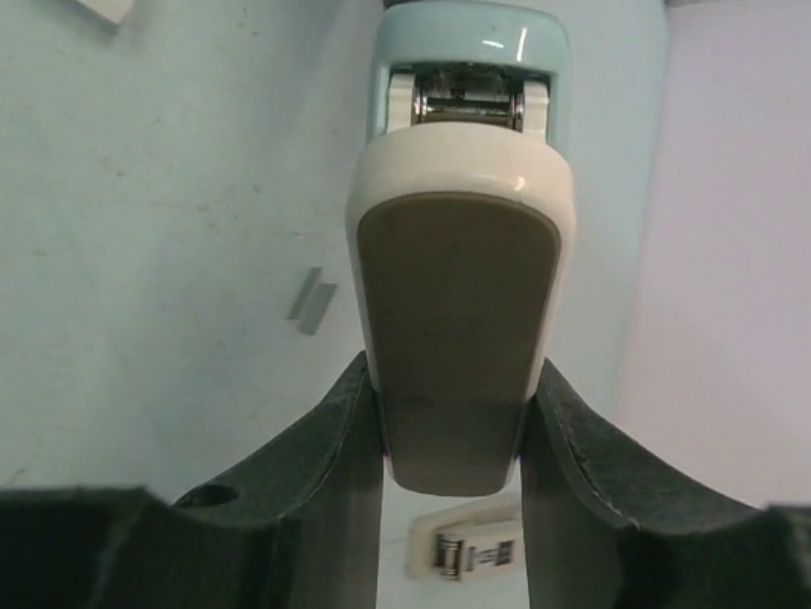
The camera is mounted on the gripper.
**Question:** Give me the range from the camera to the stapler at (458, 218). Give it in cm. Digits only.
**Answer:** 7.8

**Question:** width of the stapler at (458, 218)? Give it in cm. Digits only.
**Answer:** 2.8

